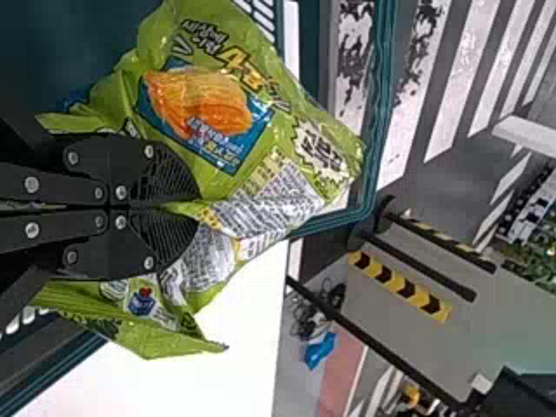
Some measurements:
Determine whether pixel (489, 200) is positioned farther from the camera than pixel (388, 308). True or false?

True.

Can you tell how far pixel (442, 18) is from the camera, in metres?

2.17m.

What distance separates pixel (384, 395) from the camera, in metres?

7.19m.

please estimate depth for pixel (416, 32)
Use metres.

2.04m.

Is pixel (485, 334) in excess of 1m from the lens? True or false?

True.

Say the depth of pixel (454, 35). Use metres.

2.39m.

